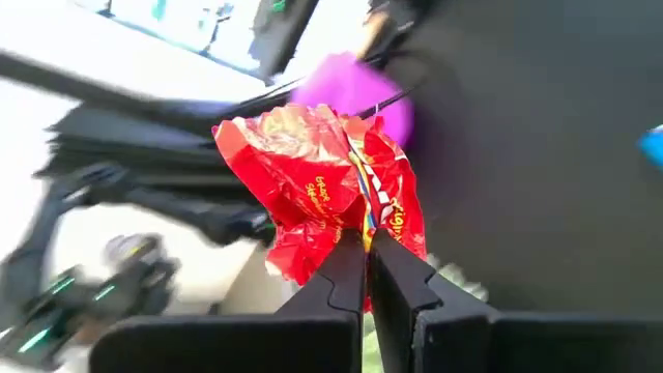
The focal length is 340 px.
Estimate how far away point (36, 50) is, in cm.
261.9
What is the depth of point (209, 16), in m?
3.063
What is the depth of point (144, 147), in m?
0.783
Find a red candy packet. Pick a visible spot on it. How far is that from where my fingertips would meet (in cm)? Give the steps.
Where the fingertips would meet: at (370, 243), depth ≈ 10.9 cm
Red candy packet: at (316, 161), depth ≈ 10.7 cm
Forward = object depth − fingertip depth = 10.7 − 10.9 = -0.2 cm
Right of the fingertips ≈ -1.7 cm
Down from the fingertips ≈ -2.7 cm
Total distance = √(forward² + right² + down²) = √((-0.2)² + (-1.7)² + (-2.7)²) = 3.2 cm
